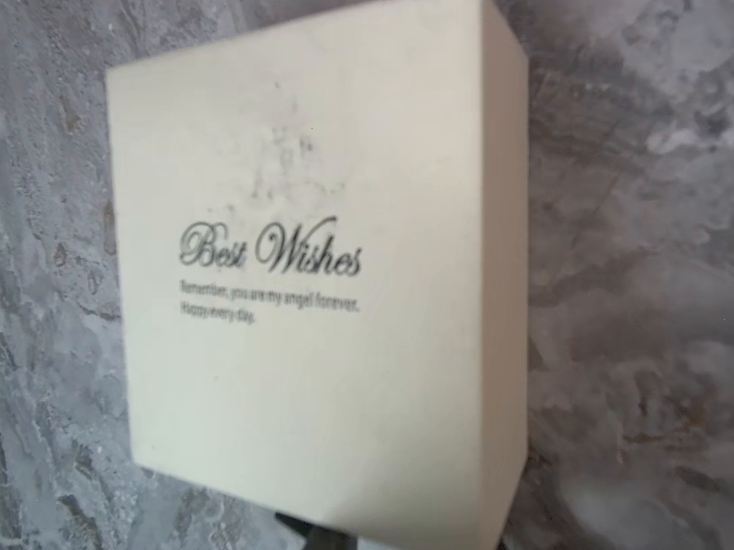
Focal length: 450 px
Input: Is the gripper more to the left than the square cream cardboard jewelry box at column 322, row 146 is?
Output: No.
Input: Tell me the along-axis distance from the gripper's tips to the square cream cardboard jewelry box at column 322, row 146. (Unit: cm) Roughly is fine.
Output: 1 cm more.
